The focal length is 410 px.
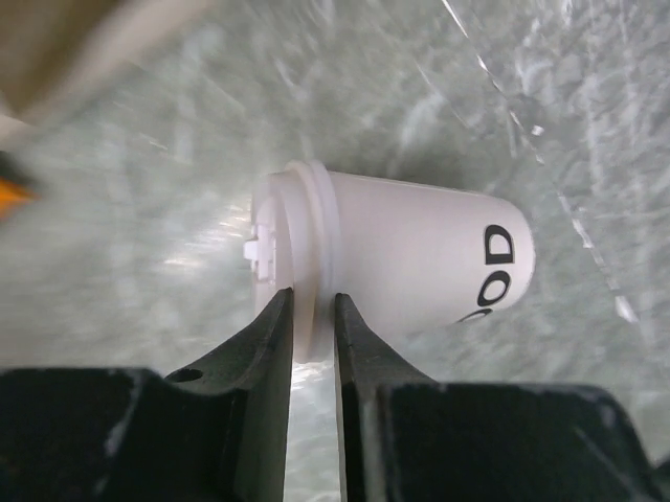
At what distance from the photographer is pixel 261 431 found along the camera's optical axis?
0.072m

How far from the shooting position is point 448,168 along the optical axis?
0.877ft

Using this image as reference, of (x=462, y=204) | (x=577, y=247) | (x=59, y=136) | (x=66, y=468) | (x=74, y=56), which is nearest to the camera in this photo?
(x=66, y=468)

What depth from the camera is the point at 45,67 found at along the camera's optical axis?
0.206m

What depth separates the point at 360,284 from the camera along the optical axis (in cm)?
15.3

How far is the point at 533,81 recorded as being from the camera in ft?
0.863

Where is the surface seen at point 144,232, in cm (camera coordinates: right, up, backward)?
(-12.2, 1.4, -26.4)

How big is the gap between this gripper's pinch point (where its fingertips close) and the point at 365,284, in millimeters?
19

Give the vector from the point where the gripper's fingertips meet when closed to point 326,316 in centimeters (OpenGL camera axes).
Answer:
(0.3, -0.5, 0.0)

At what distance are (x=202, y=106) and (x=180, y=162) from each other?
0.125 ft

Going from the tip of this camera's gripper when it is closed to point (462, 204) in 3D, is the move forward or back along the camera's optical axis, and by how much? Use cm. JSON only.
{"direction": "forward", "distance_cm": 3.6}

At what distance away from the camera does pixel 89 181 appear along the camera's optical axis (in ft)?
0.848

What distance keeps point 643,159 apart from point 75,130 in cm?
37.0

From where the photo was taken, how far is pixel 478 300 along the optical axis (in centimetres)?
18.2

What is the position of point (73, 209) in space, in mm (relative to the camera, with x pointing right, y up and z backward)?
(-166, 28, -260)

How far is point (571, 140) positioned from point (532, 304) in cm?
11.3

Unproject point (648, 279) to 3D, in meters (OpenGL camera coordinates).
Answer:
(0.219, -0.018, -0.282)

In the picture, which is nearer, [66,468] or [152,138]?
[66,468]

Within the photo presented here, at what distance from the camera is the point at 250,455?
64 mm

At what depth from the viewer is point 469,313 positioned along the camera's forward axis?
0.613 ft

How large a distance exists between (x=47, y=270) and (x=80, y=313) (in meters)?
0.034

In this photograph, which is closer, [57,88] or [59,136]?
[57,88]

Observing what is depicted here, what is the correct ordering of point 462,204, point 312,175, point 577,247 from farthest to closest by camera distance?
1. point 577,247
2. point 462,204
3. point 312,175

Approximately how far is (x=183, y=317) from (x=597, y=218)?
0.939ft

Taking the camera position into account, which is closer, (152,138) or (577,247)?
(152,138)

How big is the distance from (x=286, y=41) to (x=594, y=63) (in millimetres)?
199

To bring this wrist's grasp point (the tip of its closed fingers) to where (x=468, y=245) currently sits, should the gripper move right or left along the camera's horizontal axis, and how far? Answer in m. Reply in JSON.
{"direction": "right", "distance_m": 0.063}
